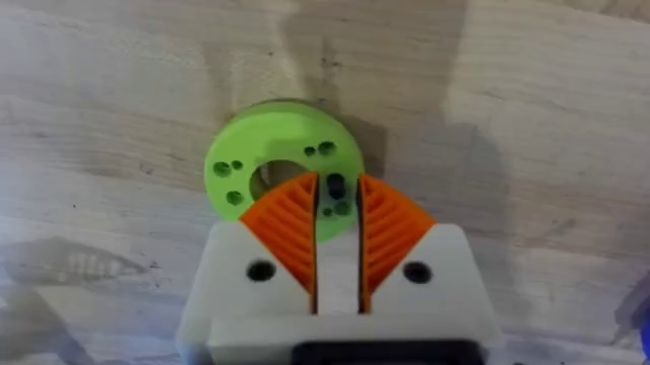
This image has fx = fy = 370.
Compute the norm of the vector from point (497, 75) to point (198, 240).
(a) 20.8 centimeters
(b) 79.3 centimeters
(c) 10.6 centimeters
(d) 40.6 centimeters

a

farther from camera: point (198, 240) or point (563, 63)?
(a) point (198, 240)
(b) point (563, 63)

a

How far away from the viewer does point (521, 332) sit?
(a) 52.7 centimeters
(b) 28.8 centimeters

b

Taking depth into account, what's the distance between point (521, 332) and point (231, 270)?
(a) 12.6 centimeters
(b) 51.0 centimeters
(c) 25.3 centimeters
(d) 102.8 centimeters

c

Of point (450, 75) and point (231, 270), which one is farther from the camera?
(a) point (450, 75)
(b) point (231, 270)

a

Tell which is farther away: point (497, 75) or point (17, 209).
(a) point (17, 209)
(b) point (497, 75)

a

